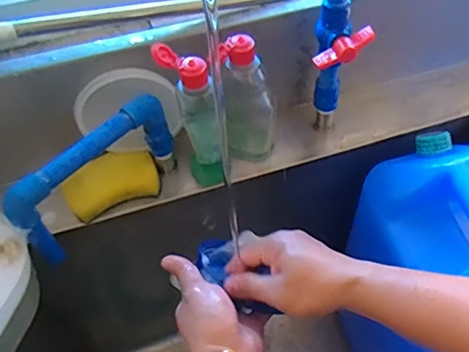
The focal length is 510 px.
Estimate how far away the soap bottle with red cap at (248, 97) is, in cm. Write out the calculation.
Edges: (243, 34), (254, 161)
Actual span: about 14.2 cm
Apparent span = sqrt((254 - 243)^2 + (161 - 34)^2) = 127 px
Distance from the camera = focal length * actual span / apparent span = 510 * 14.2 / 127 = 57.0 cm
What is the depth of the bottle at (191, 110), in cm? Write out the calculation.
Edges: (164, 43), (213, 186)
Actual span: about 15.8 cm
Apparent span = sqrt((213 - 164)^2 + (186 - 43)^2) = 151 px
Distance from the camera = focal length * actual span / apparent span = 510 * 15.8 / 151 = 53.4 cm
